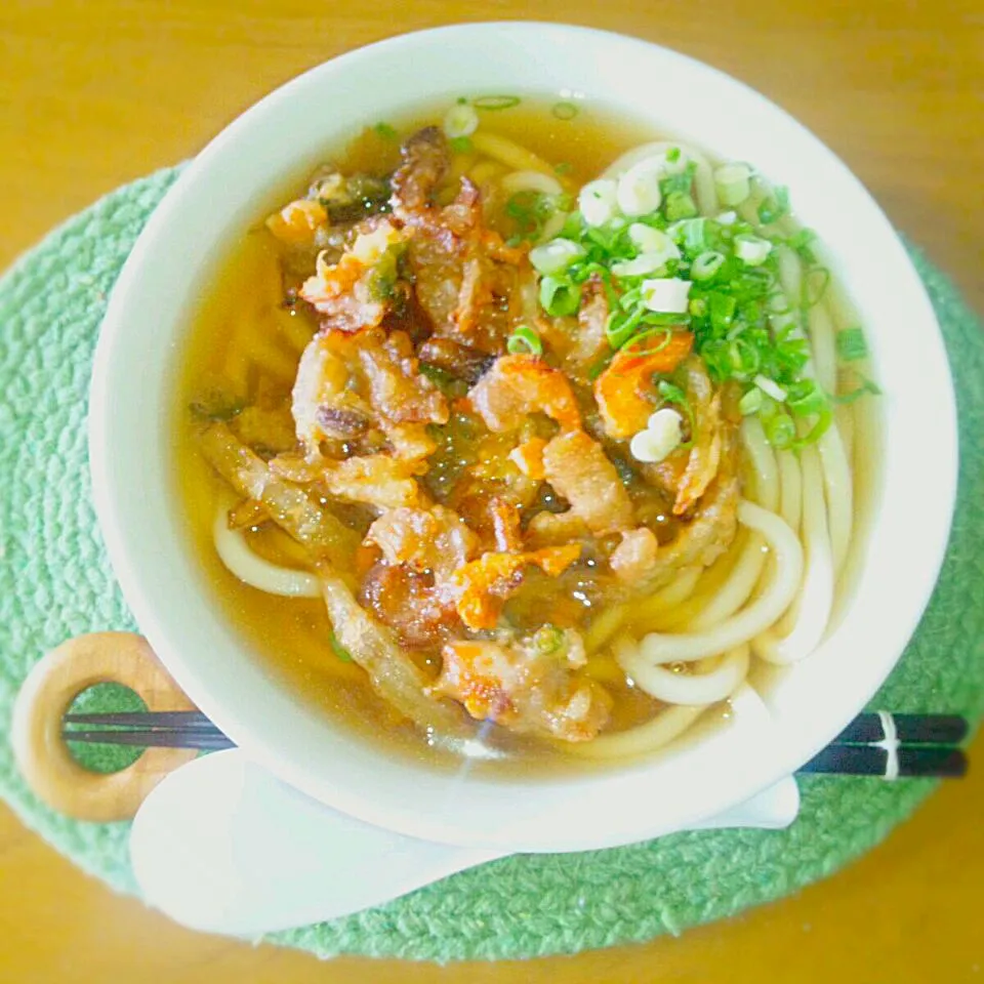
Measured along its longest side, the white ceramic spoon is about 152 mm.
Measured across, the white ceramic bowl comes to 187 mm.
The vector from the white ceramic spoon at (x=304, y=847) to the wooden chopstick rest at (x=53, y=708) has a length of 77 mm.
